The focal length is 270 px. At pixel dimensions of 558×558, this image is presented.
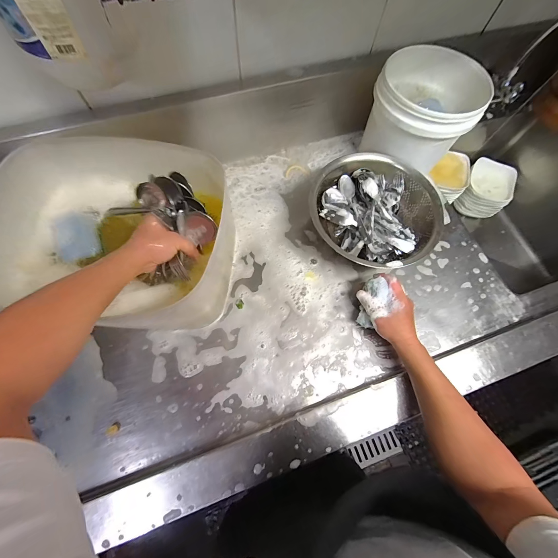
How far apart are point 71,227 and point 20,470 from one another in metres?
0.45

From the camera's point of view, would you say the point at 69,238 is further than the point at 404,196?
No

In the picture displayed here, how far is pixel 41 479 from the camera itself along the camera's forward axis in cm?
16.6

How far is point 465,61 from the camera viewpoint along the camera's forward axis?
55.4cm

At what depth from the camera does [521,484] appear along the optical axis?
0.33 metres

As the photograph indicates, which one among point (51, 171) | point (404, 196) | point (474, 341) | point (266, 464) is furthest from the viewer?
point (404, 196)

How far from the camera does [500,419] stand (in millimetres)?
1147

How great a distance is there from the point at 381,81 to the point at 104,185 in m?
0.59

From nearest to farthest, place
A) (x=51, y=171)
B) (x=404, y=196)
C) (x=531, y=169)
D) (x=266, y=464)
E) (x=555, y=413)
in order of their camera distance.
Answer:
(x=266, y=464)
(x=51, y=171)
(x=404, y=196)
(x=531, y=169)
(x=555, y=413)

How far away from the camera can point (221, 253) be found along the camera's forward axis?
1.521ft

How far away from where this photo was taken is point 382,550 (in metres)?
0.25

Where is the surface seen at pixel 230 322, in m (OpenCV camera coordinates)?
(-0.098, 0.089, 0.549)

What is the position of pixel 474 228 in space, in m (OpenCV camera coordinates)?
(0.764, -0.197, 1.051)

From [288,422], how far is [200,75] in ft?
2.21

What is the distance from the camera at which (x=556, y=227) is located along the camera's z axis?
1.01m

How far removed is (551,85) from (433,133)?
24.31 inches

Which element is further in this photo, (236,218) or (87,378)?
(236,218)

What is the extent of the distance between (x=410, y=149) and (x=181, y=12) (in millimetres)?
493

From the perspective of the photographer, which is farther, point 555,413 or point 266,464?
point 555,413

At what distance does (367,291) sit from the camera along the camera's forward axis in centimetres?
52.4

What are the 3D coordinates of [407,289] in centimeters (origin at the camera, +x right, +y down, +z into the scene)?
(28.0, 2.3, 59.0)

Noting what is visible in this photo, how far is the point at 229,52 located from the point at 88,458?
0.77 meters

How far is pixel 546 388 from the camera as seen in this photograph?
1.32 meters
